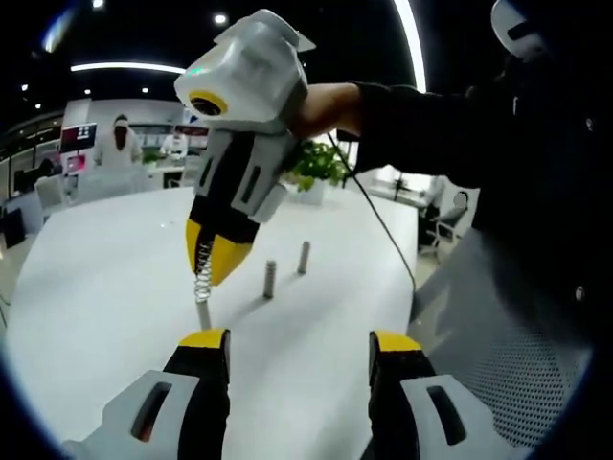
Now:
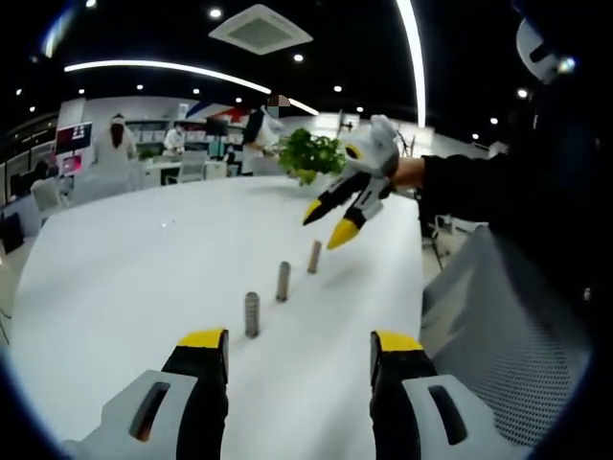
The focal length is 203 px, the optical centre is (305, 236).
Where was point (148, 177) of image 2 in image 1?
[151, 180]
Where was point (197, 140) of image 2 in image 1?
[201, 145]
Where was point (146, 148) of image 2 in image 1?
[149, 151]
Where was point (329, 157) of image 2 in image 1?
[328, 164]
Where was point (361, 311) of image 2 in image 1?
[348, 311]
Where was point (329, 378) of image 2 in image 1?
[310, 372]
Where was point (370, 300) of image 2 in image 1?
[358, 301]
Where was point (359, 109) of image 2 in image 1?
hidden
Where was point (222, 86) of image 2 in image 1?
hidden
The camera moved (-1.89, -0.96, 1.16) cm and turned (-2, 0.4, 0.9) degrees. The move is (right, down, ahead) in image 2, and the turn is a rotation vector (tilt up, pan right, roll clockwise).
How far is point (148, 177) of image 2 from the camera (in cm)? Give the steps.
Match in image 1: (151, 180)
Lens distortion: too large to triangulate
Depth: about 198.7 cm
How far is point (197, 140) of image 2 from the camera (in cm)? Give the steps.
Match in image 1: (201, 145)
Lens distortion: too large to triangulate
Depth: about 353.3 cm
